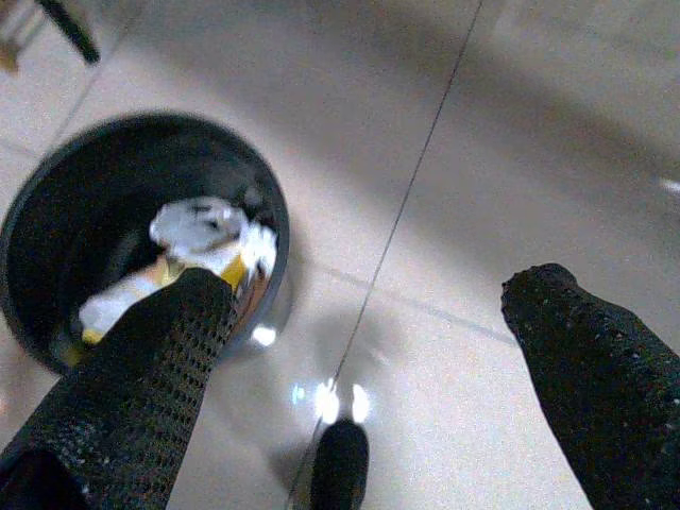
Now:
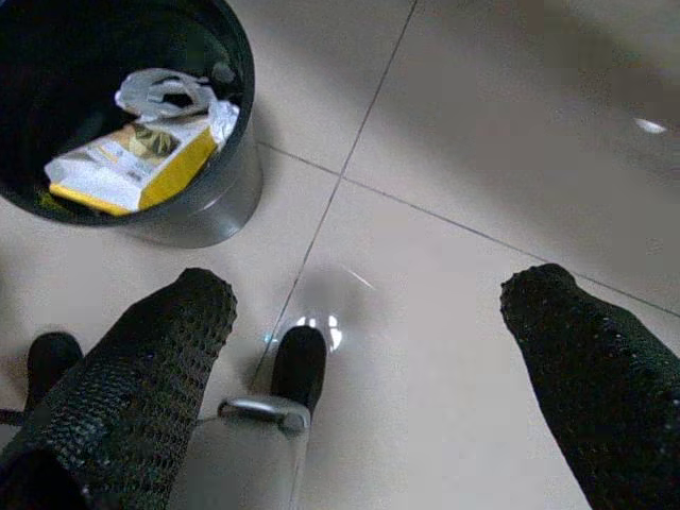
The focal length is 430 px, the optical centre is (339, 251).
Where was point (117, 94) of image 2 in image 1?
[152, 226]
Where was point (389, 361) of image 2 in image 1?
[429, 489]
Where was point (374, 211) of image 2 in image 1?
[406, 322]
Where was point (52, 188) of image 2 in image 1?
[85, 336]
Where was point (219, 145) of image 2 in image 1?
[250, 268]
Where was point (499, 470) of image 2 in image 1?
out of view
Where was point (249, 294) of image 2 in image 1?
[278, 415]
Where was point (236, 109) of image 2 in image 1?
[267, 232]
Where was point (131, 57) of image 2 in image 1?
[165, 189]
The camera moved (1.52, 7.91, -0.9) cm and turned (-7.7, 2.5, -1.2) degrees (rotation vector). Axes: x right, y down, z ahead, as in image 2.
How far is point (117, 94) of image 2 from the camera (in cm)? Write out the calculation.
Match in image 1: (152, 226)
Lens distortion: small
Without the rotation = (152, 226) rotated by (7.7, -2.5, 1.2) degrees = (127, 162)
Disparity in y = 162 - 94 = 68 px
Pixels from centre = 162 - 251 = -89 px
Depth = (focal length × move down - pixels from centre × move ahead) / disparity = (430 × 7.91 - (-89) × (-0.9)) / 68 = (3401.3 - 80.1) / 68 = 3321.2 / 68 = 48.8 cm
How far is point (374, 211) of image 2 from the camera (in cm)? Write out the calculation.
Match in image 1: (406, 322)
Lens distortion: small
Without the rotation = (406, 322) rotated by (7.7, -2.5, 1.2) degrees = (385, 265)
Disparity in y = 265 - 211 = 54 px
Pixels from centre = 265 - 251 = 14 px
Depth = (focal length × move down - pixels from centre × move ahead) / disparity = (430 × 7.91 - 14 × (-0.9)) / 54 = (3401.3 - (-12.6)) / 54 = 3413.9 / 54 = 63.2 cm
